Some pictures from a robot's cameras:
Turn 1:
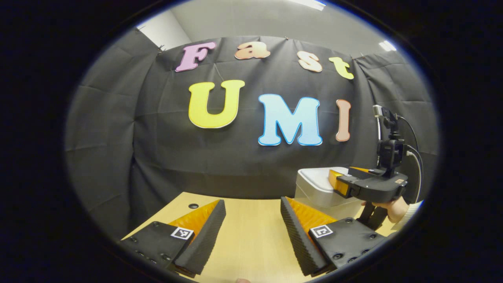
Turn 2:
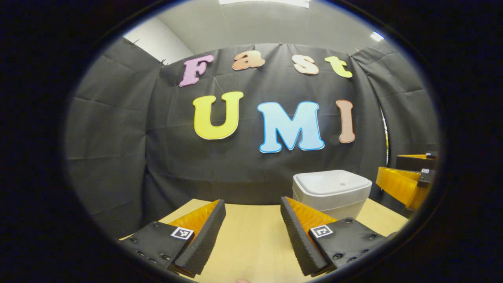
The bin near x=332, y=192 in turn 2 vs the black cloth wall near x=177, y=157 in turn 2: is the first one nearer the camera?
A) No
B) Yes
B)
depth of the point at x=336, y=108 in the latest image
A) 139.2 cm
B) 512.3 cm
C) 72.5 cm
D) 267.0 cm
C)
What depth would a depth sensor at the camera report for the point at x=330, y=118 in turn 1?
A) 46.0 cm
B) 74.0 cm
B)
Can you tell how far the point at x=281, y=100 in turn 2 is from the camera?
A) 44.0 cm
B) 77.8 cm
B)
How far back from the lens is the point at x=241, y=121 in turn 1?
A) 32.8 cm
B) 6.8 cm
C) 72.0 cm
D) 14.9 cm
C)
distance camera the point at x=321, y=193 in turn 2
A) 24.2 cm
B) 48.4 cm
A)
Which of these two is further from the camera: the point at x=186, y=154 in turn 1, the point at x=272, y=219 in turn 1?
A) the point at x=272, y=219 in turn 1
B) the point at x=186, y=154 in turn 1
B)
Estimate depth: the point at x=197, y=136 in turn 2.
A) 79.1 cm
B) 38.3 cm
A)
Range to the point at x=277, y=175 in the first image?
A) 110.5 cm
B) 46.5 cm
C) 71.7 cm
C)
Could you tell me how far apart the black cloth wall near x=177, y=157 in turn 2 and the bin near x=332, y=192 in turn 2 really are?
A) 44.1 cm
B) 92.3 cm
B)
